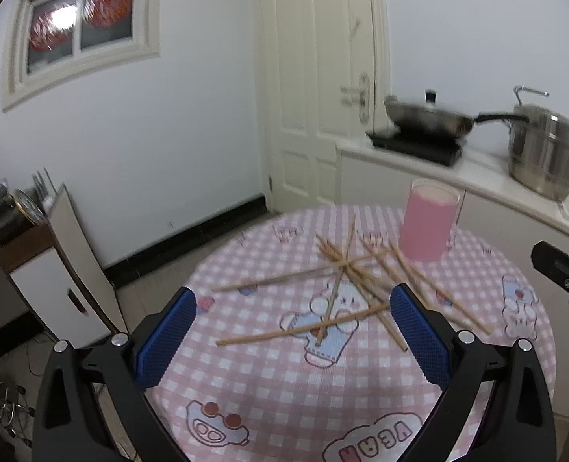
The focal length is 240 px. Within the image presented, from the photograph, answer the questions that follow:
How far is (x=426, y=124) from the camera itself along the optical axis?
55.8cm

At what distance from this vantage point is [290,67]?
1.226 meters

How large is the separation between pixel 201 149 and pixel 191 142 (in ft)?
0.301

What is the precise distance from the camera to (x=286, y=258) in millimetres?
374

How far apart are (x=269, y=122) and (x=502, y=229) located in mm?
1523

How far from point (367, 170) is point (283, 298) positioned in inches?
19.18

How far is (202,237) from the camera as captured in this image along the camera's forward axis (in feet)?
5.503

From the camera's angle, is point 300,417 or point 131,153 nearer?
point 300,417

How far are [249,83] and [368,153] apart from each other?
1269 millimetres

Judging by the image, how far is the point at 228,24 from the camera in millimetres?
1143

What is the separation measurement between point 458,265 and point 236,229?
159.2 cm

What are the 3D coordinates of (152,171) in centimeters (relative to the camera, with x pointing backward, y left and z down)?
(-129.9, 80.5, -35.0)

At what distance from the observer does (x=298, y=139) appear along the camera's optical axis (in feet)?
4.760

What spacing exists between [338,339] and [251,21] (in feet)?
6.140

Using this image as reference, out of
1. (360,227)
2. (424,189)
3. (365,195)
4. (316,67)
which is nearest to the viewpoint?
(424,189)

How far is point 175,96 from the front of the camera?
1190 mm

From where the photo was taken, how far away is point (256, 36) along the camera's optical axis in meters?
1.266

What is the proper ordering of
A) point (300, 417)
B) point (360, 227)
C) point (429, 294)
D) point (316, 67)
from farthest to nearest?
point (316, 67)
point (360, 227)
point (429, 294)
point (300, 417)

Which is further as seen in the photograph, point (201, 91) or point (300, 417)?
point (201, 91)

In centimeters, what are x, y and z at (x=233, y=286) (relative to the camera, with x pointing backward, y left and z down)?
(-32.7, 7.1, 7.7)

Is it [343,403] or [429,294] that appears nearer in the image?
[343,403]

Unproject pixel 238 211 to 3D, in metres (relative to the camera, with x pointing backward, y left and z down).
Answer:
(-1.850, 0.358, -0.149)

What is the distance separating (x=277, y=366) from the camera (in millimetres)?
226
